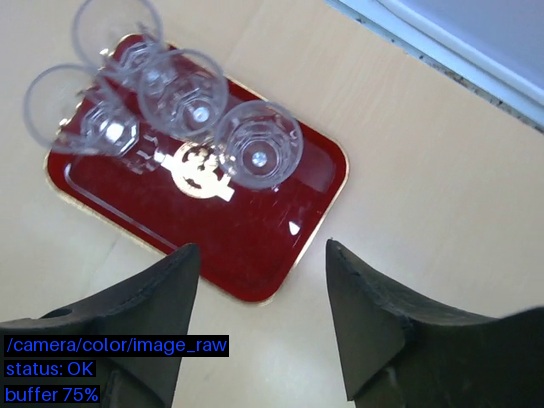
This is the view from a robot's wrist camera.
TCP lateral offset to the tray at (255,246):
left by 1.1 cm
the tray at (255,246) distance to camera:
30.7 cm
